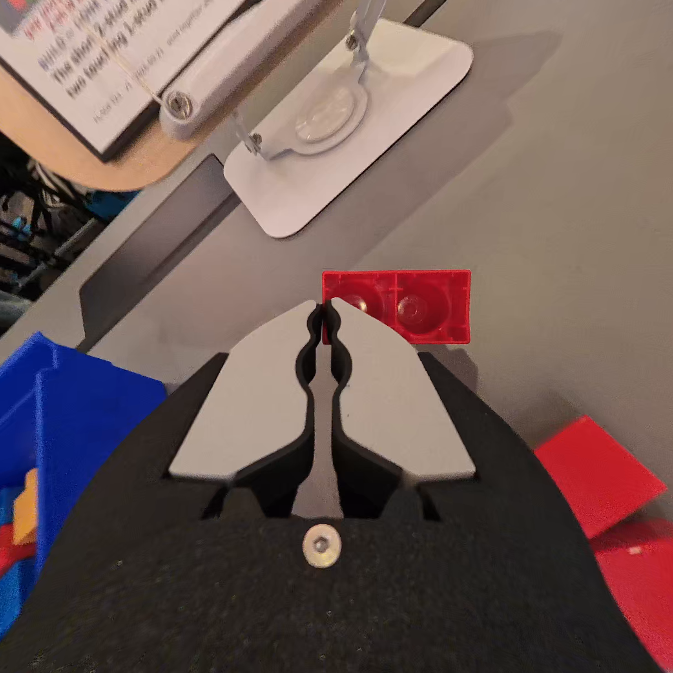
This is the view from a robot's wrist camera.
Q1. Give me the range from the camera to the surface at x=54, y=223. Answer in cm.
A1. 212.8 cm.

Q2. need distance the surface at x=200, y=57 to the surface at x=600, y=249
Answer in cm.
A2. 23.0 cm.

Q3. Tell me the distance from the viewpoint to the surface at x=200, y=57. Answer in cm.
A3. 14.7 cm.

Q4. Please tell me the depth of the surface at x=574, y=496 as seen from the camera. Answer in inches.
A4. 5.0 in.

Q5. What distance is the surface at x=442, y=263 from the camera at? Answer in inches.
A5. 8.3 in.

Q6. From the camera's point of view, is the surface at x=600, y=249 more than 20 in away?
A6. No.

